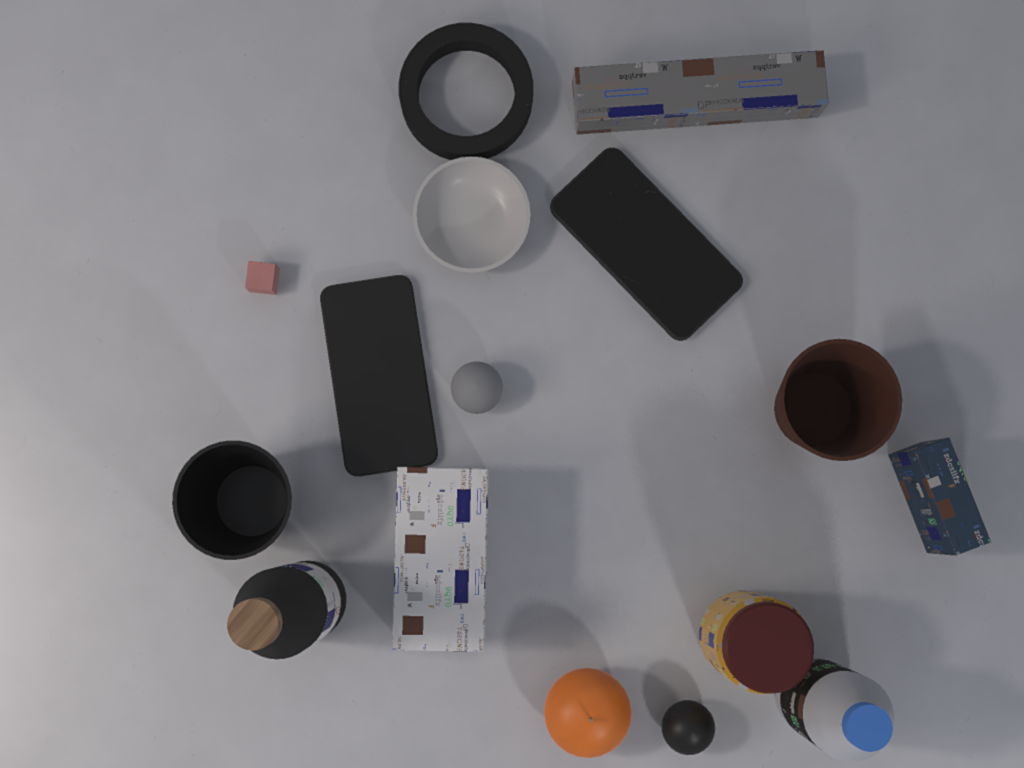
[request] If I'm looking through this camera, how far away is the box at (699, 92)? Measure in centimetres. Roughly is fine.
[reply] 103 centimetres from the camera.
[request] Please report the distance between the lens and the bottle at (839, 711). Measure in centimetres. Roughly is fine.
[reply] 90 centimetres.
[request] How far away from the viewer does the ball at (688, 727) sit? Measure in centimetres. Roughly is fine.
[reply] It's 98 centimetres away.
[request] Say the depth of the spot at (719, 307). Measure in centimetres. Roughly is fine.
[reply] The depth is 105 centimetres.
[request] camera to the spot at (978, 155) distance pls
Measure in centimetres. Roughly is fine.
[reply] Looks like 107 centimetres.
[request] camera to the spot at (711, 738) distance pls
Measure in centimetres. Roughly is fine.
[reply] 99 centimetres or so.
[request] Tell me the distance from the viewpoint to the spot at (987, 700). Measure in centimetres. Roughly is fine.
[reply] The spot at (987, 700) sits about 103 centimetres away.
